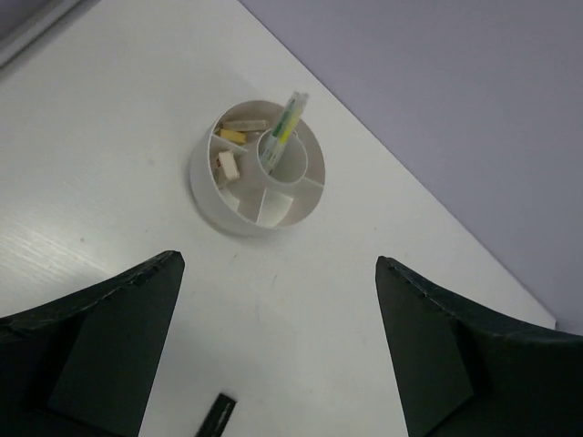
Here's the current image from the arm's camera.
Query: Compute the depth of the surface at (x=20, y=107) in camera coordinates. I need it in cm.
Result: 36.2 cm
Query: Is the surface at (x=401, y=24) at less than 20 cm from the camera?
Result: no
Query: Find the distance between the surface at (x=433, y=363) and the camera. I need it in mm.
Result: 89 mm
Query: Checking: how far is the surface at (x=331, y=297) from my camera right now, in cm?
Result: 52.7 cm
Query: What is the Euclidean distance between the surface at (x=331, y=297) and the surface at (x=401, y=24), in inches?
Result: 15.0 in
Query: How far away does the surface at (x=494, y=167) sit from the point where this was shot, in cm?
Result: 57.6 cm
